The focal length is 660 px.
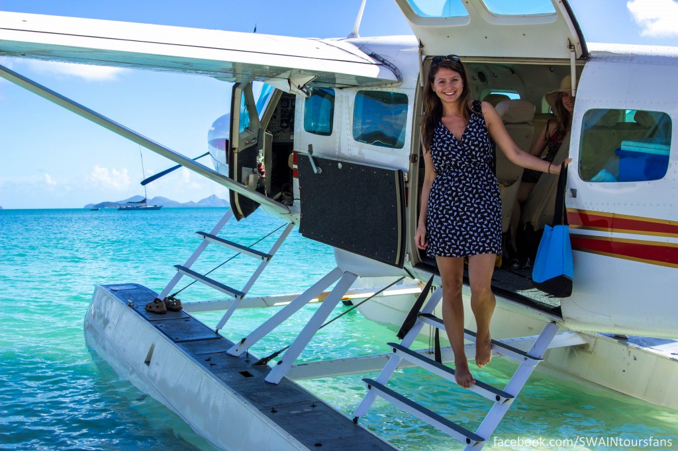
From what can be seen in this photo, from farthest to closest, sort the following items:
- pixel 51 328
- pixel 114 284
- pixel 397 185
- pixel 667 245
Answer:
1. pixel 51 328
2. pixel 114 284
3. pixel 397 185
4. pixel 667 245

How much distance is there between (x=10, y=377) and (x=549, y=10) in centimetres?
691

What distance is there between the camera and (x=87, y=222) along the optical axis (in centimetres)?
4656

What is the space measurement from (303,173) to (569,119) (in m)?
2.04

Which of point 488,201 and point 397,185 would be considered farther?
point 397,185

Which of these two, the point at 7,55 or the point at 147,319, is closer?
the point at 7,55

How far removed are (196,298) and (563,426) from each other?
8.49 m

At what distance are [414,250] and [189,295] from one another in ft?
30.5

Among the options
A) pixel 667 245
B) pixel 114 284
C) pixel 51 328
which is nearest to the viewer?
pixel 667 245

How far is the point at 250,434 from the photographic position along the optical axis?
4.67 m

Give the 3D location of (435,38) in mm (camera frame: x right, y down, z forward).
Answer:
(640, -1242, 4402)

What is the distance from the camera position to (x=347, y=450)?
162 inches

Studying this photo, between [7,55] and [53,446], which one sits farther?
[53,446]

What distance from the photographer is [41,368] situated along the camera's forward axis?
26.0 feet

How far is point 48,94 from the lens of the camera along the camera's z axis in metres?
4.47

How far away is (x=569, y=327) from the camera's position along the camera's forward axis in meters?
4.01

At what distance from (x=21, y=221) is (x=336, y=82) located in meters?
51.9

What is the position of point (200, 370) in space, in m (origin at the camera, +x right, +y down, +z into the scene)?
(-1.15, 1.21, 5.51)

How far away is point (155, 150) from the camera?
16.4ft

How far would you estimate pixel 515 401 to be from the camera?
262 inches

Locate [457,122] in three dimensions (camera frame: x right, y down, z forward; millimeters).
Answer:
(676, -590, 3771)

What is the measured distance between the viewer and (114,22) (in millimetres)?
4242

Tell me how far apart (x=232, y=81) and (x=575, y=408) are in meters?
4.46
